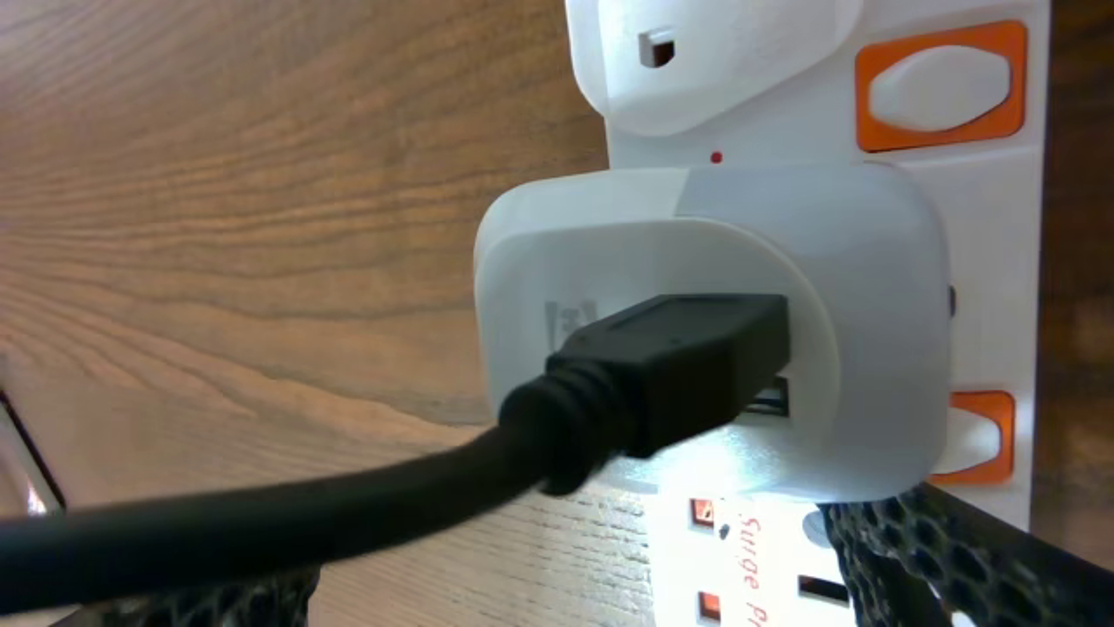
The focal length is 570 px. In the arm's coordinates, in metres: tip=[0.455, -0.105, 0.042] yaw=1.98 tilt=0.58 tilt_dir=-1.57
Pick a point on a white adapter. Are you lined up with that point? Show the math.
White adapter: at (822, 234)
Going straight down, the gripper lands at: (665, 414)
Error right in the picture ≈ 0.037 m
Error up in the picture ≈ 0.049 m
Picture right, in the arm's axes = (cos(yaw), sin(yaw)) = (cos(1.98), sin(1.98)) = (-0.398, 0.917)
Picture up, in the arm's axes = (-sin(yaw), cos(yaw)) = (-0.917, -0.398)
Move = error right × picture right + error up × picture up = 0.037 × (-0.398, 0.917) + 0.049 × (-0.917, -0.398) = (-0.060, 0.014) m
Goal = tip + move = (0.455, -0.105) + (-0.060, 0.014) = (0.395, -0.091) m
Length of the move = √((-0.060)² + 0.014²) = 0.062 m
Lined up (within 0.02 m)? 0.062 ≥ 0.02, so no
